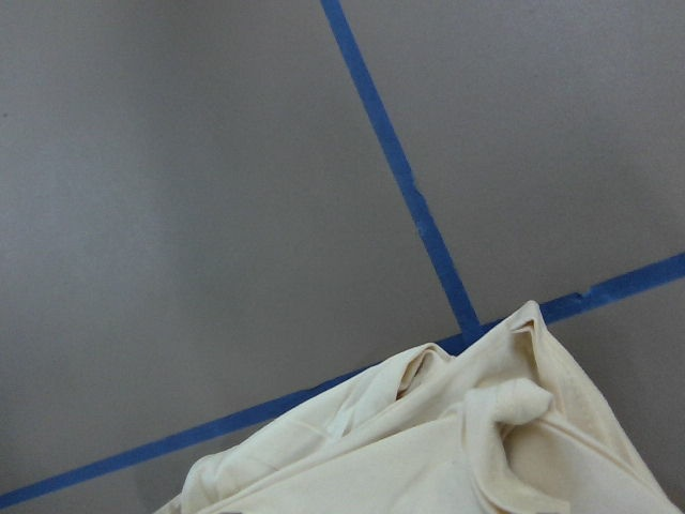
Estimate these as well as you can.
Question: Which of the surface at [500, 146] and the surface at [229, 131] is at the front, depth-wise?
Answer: surface at [500, 146]

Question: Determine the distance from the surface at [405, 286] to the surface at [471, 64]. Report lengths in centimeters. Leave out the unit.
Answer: 11.9

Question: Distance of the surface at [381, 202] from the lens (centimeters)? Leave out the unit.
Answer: 26.8

